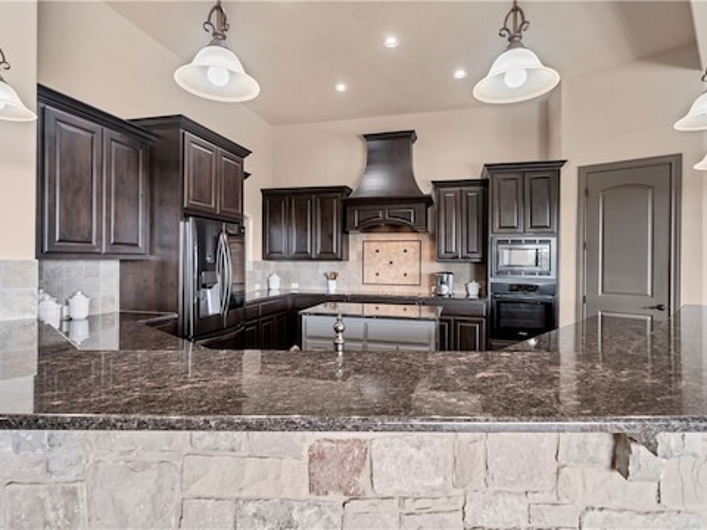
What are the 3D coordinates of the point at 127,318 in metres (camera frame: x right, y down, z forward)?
(-1.57, 0.37, 2.95)

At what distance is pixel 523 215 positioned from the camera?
4659mm

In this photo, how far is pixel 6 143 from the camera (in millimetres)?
2193

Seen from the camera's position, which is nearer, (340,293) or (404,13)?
(404,13)

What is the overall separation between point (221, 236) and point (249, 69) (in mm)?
1952

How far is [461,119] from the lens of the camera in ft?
18.1

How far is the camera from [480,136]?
17.8 ft

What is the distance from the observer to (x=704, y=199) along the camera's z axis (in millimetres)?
3774

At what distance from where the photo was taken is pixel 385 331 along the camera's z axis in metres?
3.52

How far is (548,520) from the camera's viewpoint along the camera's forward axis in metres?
0.93

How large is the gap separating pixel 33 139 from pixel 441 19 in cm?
307

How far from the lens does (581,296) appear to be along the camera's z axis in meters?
4.46

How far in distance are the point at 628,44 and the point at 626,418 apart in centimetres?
442

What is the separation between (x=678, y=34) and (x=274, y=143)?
479 centimetres

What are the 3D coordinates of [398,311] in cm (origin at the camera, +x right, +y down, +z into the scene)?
(40, 41, 378)

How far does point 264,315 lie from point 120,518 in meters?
3.73

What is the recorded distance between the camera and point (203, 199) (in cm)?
348

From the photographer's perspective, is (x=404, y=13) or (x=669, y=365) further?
(x=404, y=13)

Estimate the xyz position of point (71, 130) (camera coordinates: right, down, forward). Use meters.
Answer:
(-1.78, -0.85, 2.69)

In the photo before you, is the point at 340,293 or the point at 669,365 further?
the point at 340,293

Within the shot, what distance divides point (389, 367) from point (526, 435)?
0.34 metres

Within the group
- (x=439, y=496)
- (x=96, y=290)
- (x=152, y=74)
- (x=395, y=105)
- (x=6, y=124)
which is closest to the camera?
(x=439, y=496)

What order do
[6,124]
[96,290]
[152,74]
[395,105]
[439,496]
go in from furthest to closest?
[395,105], [152,74], [96,290], [6,124], [439,496]
